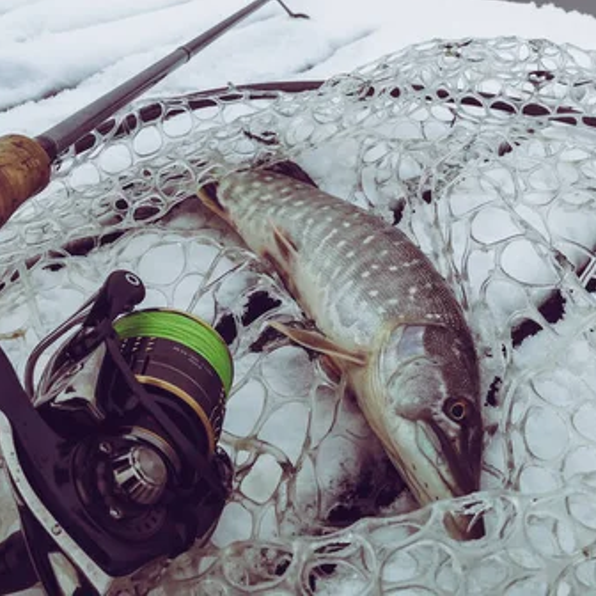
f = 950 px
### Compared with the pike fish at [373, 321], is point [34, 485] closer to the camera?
yep

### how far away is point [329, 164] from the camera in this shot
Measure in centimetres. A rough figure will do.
Its depth is about 84 cm.

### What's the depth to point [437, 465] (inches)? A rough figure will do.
Roughly 22 in.

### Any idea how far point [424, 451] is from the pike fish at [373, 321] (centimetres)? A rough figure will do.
Somewhere around 11 cm.

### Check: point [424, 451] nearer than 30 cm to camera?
nope

